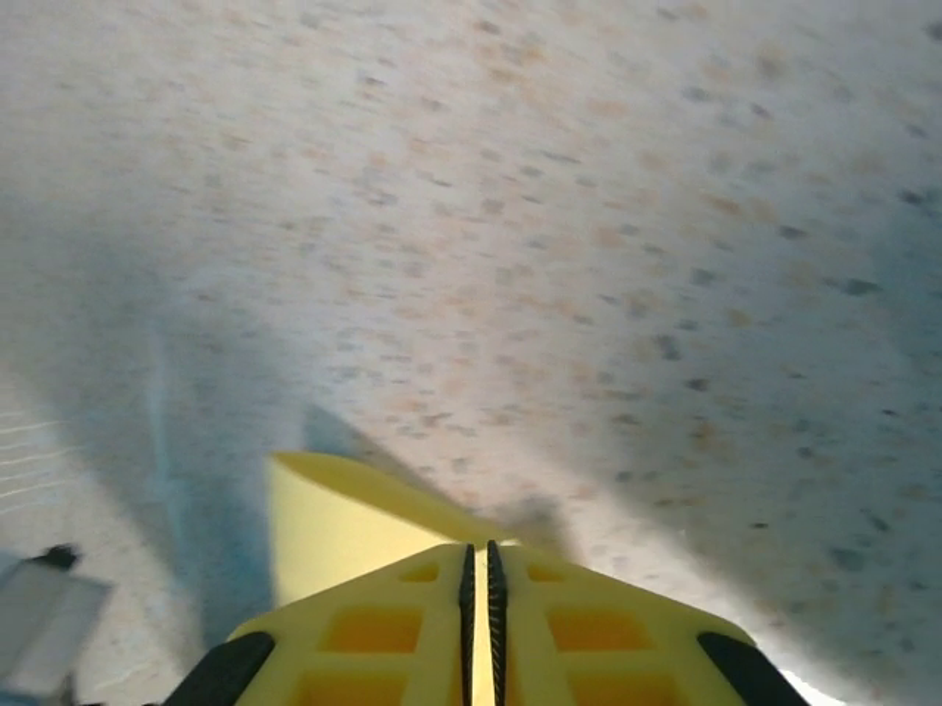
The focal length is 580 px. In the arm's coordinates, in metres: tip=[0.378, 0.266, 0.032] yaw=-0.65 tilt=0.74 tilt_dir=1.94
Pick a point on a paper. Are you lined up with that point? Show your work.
Paper: pixel (331, 530)
Where the gripper would land if it went straight down: (563, 522)
Error right in the image ≈ -0.060 m
Error up in the image ≈ -0.013 m
Image right, in the arm's axes = (cos(yaw), sin(yaw)) = (cos(-0.65), sin(-0.65)) = (0.796, -0.605)
Image up, in the arm's axes = (-sin(yaw), cos(yaw)) = (0.605, 0.796)
Move = error right * image right + error up * image up = -0.060 * (0.796, -0.605) + (-0.013) * (0.605, 0.796) = (-0.056, 0.026) m
Goal = tip + move = (0.378, 0.266) + (-0.056, 0.026) = (0.322, 0.292) m
Distance to move = sqrt((-0.056)^2 + 0.026^2) = 0.062 m
Lined up (within 0.02 m)? 0.062 >= 0.02, so no
